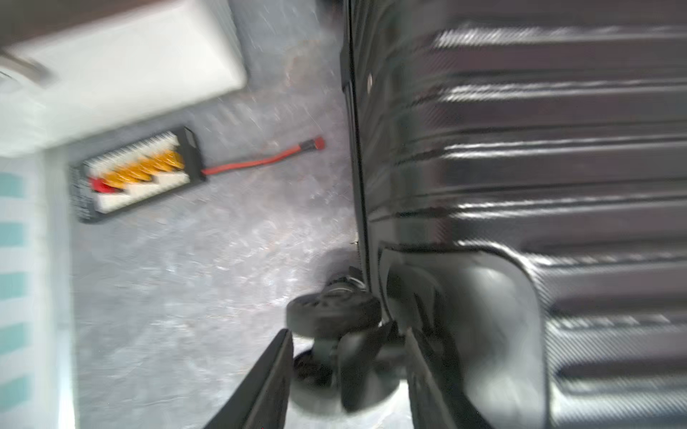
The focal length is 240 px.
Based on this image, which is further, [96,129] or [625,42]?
[96,129]

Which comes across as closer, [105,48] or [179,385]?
[105,48]

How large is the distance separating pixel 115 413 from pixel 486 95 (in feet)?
1.465

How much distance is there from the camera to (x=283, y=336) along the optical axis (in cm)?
8.9

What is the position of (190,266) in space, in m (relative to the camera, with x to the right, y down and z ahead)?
(-0.186, 0.064, 0.287)

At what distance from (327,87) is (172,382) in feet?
1.250

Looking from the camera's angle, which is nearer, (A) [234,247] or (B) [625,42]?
(B) [625,42]

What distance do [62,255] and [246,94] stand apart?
0.931 ft

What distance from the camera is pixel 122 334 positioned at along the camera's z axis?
11.01 inches

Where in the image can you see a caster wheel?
(330, 315)

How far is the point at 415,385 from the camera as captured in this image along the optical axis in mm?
68

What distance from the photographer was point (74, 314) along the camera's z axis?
280 mm

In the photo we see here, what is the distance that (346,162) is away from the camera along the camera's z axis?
30.2cm

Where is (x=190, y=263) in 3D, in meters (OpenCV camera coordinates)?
(-0.186, 0.061, 0.288)

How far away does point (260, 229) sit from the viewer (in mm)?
293

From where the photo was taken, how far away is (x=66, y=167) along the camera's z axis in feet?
0.960

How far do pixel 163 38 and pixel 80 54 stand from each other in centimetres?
6.1

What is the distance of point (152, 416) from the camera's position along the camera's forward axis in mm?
274
